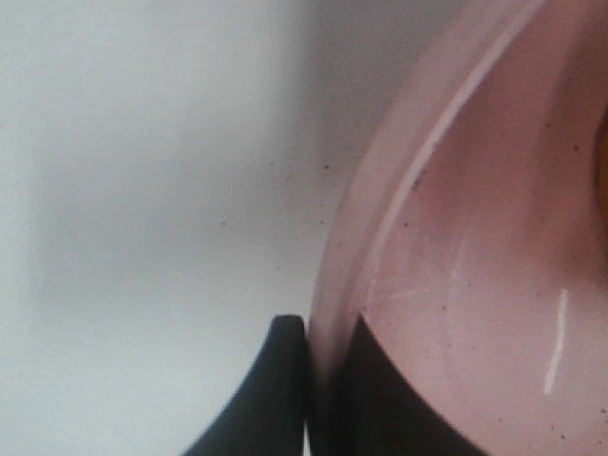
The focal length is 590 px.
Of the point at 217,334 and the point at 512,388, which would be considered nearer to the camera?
the point at 512,388

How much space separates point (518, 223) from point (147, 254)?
93 mm

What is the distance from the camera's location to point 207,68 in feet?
0.467

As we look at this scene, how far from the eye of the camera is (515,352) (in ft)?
0.437

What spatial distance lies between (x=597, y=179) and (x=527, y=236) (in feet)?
0.061

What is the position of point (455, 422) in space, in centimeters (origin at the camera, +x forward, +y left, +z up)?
(13.4, -3.3, -4.3)

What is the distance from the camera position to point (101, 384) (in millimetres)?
170

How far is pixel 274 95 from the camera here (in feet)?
0.488

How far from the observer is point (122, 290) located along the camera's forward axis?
0.160 metres

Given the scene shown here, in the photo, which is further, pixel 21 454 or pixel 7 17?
pixel 21 454

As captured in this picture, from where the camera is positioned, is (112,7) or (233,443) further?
(112,7)

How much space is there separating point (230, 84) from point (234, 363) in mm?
82

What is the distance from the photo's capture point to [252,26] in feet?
0.462

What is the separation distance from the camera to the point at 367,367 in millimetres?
94

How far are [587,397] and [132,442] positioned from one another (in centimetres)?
12.5

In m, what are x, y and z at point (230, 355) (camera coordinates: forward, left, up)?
(0.176, 0.021, -0.037)

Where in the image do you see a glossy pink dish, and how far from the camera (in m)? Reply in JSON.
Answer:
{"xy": [482, 331], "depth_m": 0.129}

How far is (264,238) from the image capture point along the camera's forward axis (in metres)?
0.164
